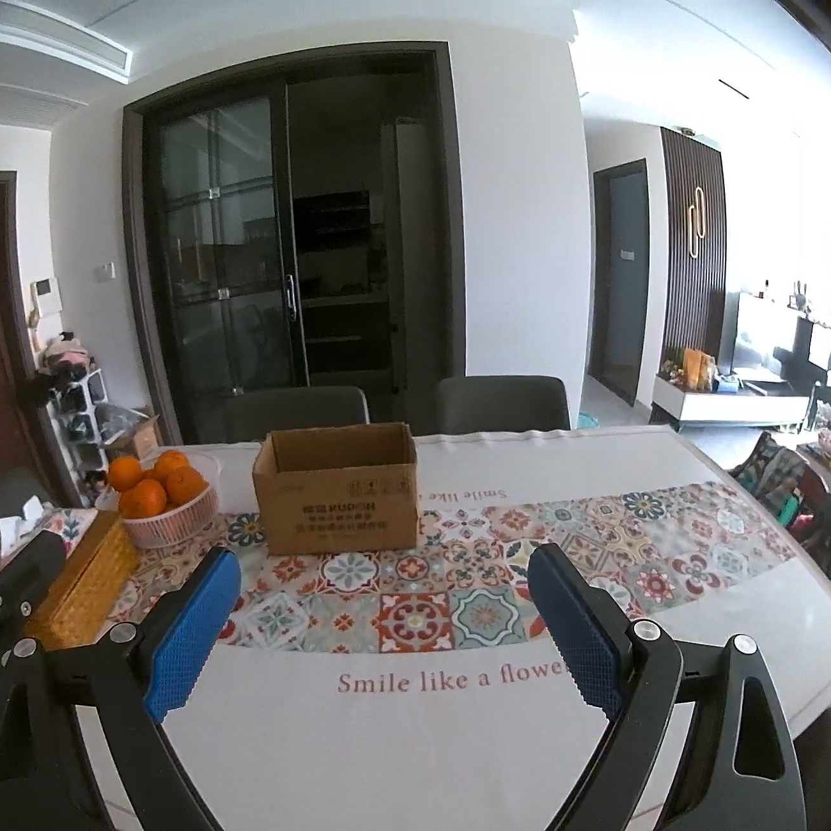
Prompt: Compute the depth of the woven tissue box at <82, 587> in camera coordinates.
Response: Approx. 0.411 metres.

Prompt: Compute the depth of the open brown cardboard box at <336, 497> in camera coordinates.
Response: Approx. 0.546 metres.

Prompt: Compute the depth of the white-covered table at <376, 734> in camera coordinates.
Response: Approx. 0.329 metres.

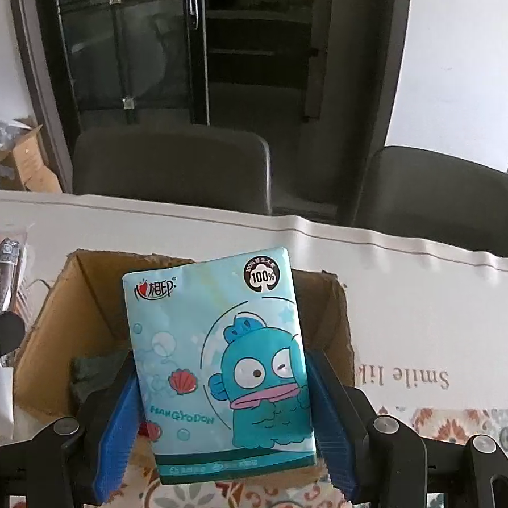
Prompt: Compute the depth of the box in camera coordinates.
Response: Approx. 0.267 metres.

Prompt: Compute the depth of the blue cartoon tissue pack in camera coordinates.
Response: Approx. 0.098 metres.

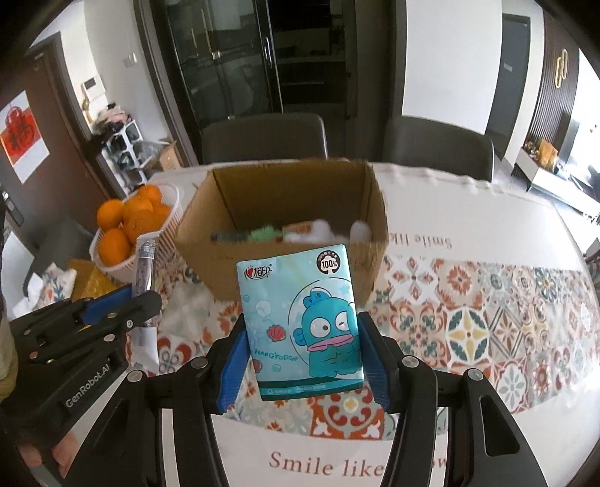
Prompt: Compute the depth of the pale blue tissue pack in camera coordinates.
Response: Approx. 0.097 metres.

Prompt: Compute the depth of the worktop in camera coordinates.
Response: Approx. 0.293 metres.

